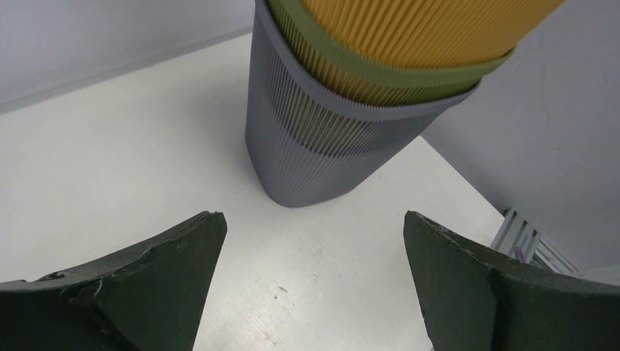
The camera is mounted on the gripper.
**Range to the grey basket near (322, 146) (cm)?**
Roughly 36.6 cm.

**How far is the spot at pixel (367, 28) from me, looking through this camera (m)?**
0.229 m, roughly.

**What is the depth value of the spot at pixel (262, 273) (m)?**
0.488 m from the camera.

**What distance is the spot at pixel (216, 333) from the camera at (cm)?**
The depth is 43.3 cm.

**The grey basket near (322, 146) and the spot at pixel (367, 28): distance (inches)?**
I'd say 6.1 in.

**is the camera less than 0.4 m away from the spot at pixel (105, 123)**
No.

